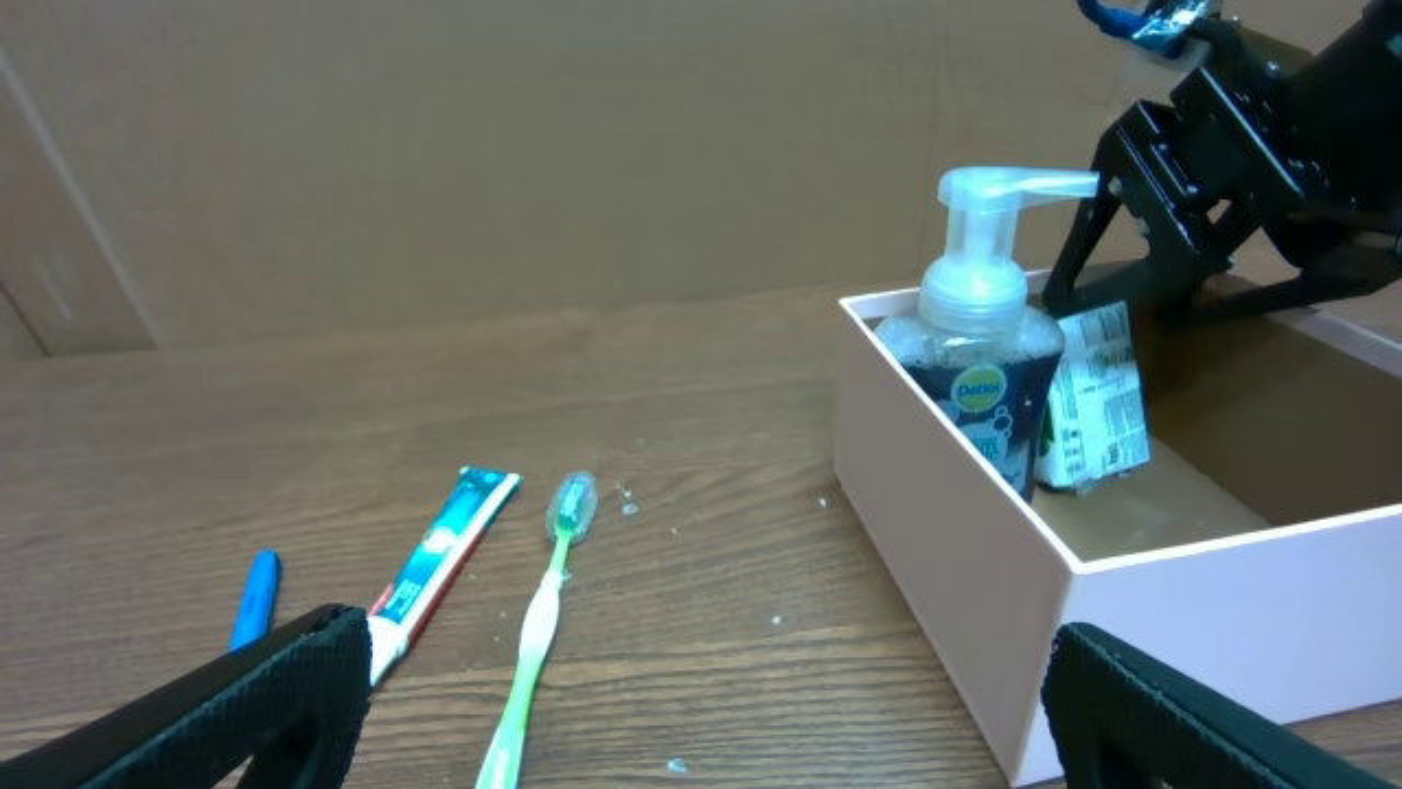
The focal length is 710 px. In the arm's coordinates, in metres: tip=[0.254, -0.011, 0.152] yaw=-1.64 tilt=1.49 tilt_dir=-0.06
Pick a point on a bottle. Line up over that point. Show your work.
Bottle: pixel (975, 349)
Going straight down, the gripper lands: below the image
Offset right in the image ≈ 0.111 m
Offset up in the image ≈ 0.205 m
Image right, in the arm's axes = (cos(yaw), sin(yaw)) = (cos(-1.64), sin(-1.64)) = (-0.069, -0.998)
Image up, in the arm's axes = (-sin(yaw), cos(yaw)) = (0.998, -0.069)
Move = offset right · image right + offset up · image up = 0.111 · (-0.069, -0.998) + 0.205 · (0.998, -0.069) = (0.197, -0.125) m
Goal = tip + move = (0.254, -0.011) + (0.197, -0.125) = (0.451, -0.136) m
Length of the move = √(0.197² + (-0.125)²) = 0.233 m
Already lined up (within 0.02 m)? 0.233 ≥ 0.02, so no
